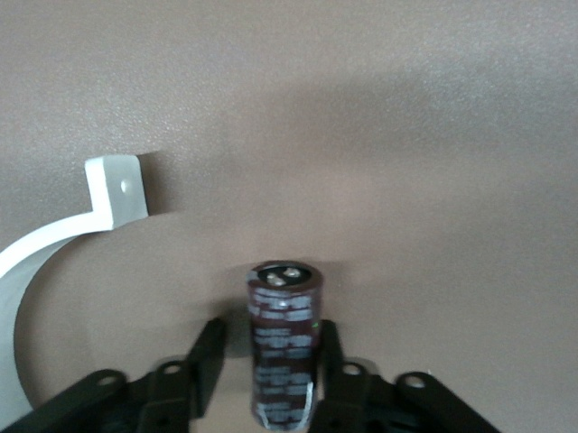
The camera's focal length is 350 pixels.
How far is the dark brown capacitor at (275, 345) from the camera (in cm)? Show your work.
Actual size ≈ 2.5 cm
Endpoints: (252, 345), (317, 345)
Size in the image = 317 − 252 = 65 px
Distance = focal length × actual size / size in the image = 350 × 2.5 / 65 = 13.5 cm
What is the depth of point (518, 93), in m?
0.13
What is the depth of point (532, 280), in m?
0.15
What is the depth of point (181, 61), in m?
0.13
